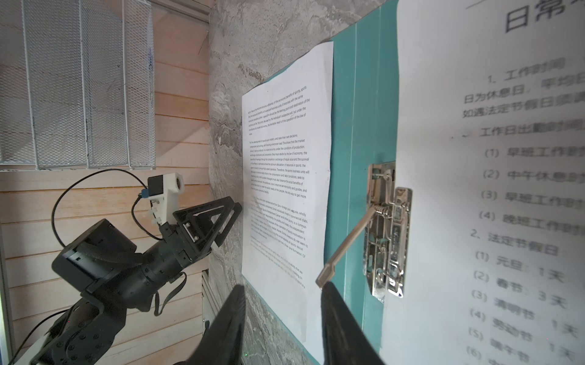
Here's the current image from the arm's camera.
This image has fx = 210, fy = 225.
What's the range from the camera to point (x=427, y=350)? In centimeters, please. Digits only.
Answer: 12.7
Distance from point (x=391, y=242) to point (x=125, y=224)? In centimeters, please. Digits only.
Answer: 64.7
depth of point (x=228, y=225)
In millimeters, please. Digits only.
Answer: 372
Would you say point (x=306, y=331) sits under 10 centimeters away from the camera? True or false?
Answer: False
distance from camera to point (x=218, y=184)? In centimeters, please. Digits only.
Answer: 50.1
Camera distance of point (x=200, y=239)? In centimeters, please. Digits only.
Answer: 27.2
